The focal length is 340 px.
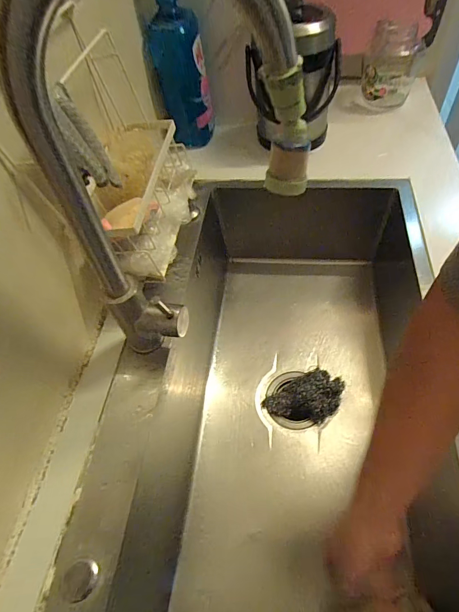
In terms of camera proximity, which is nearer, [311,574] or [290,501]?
[311,574]

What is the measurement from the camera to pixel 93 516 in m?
0.374

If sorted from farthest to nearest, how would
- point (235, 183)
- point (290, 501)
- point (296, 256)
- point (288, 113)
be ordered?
point (296, 256), point (235, 183), point (290, 501), point (288, 113)

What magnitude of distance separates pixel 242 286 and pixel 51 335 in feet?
1.352

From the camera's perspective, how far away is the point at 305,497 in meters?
0.515

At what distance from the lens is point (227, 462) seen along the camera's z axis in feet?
1.829

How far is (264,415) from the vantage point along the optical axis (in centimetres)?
59.7

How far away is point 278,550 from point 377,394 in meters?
0.297

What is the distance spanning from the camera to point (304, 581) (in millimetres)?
443

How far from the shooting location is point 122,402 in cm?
45.4

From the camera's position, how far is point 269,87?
280 millimetres

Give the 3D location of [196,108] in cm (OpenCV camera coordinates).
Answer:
(-5.8, -39.0, 72.5)

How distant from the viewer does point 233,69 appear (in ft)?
2.483

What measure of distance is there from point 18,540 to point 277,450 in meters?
0.360

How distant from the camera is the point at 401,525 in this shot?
34.6cm

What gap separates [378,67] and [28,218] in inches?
28.75

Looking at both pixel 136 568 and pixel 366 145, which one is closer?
pixel 136 568

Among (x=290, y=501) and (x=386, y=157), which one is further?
(x=386, y=157)

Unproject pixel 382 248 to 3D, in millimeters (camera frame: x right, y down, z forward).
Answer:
(339, -122, 730)

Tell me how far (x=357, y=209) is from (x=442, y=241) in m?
0.368

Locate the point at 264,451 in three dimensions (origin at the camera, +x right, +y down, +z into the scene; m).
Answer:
(0.064, 0.249, 0.564)

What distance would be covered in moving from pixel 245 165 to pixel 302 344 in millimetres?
379

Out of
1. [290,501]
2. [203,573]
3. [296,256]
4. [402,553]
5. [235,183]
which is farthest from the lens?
[296,256]
